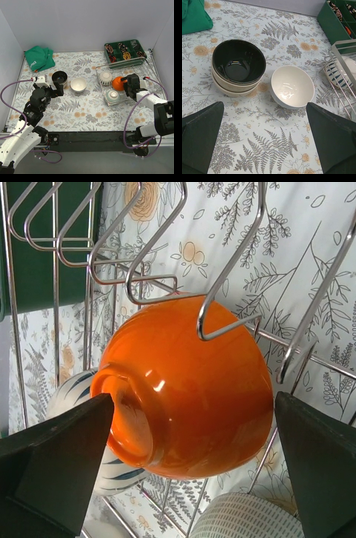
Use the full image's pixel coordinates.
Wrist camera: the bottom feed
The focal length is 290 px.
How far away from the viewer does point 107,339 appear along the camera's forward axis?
0.30m

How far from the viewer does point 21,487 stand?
0.07 metres

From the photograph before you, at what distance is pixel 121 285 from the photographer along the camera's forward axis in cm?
26.1

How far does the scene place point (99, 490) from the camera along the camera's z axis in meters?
0.21

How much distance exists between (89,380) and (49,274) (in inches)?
3.84

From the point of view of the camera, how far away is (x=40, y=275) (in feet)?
0.80

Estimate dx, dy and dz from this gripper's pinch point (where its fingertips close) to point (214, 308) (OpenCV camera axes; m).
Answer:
(0.011, -0.047, 0.000)

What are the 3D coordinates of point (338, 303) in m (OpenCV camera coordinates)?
(0.080, -0.029, 0.142)

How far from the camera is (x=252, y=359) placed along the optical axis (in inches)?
5.37

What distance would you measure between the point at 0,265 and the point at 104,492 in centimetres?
17.7

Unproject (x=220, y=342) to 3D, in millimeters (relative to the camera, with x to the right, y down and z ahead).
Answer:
(19, -8, 134)

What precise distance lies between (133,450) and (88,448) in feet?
0.10

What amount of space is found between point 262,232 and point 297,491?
0.438 ft

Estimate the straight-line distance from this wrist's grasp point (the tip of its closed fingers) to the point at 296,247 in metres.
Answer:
0.10

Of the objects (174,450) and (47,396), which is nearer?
(174,450)

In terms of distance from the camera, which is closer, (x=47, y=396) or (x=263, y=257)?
(x=263, y=257)

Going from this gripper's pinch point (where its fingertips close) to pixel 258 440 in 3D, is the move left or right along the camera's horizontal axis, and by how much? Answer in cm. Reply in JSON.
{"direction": "right", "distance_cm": 3.2}

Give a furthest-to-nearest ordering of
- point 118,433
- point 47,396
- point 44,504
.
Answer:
point 47,396
point 118,433
point 44,504

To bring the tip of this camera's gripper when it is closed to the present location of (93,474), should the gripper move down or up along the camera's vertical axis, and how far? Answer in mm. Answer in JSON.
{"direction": "down", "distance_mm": 27}

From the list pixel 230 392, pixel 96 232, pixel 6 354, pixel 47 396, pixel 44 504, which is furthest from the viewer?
pixel 6 354

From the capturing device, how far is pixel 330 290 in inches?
5.62

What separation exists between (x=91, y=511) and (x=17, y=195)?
0.41m

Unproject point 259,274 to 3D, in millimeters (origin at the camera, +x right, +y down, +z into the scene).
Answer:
(48, -50, 168)

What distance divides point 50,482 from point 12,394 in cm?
57.2

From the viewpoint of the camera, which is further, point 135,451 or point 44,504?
point 135,451

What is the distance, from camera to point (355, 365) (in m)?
0.14

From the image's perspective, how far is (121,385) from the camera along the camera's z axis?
0.14 metres
